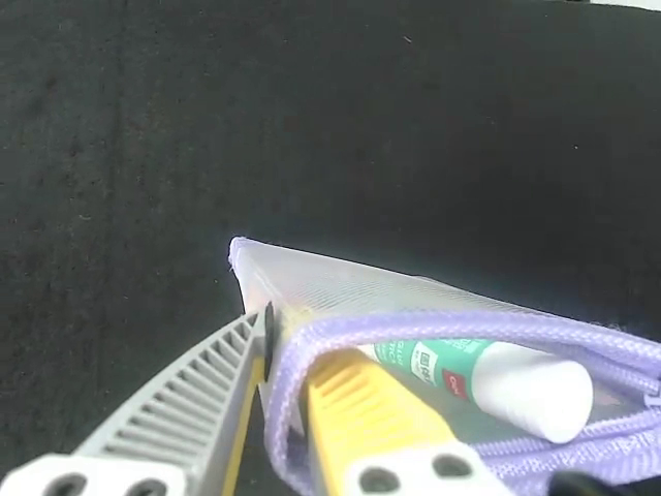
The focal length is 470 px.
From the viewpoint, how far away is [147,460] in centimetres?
8.0

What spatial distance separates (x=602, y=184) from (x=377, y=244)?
0.586 feet

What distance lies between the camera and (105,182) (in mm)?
328

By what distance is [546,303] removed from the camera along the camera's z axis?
0.331 meters

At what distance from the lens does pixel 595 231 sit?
1.130 feet

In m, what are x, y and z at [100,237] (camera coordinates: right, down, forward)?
(-0.156, -0.008, 0.320)

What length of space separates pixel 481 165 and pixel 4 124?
0.347m

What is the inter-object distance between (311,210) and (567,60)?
24.0 cm

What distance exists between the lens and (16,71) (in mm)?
342

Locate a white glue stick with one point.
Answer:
(496, 381)

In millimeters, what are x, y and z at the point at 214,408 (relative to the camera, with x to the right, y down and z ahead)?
(-23, 32, 92)

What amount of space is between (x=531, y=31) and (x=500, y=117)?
3.21 inches

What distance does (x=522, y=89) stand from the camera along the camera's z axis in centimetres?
36.6

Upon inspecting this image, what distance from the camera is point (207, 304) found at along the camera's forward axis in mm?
315

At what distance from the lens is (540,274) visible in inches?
13.20
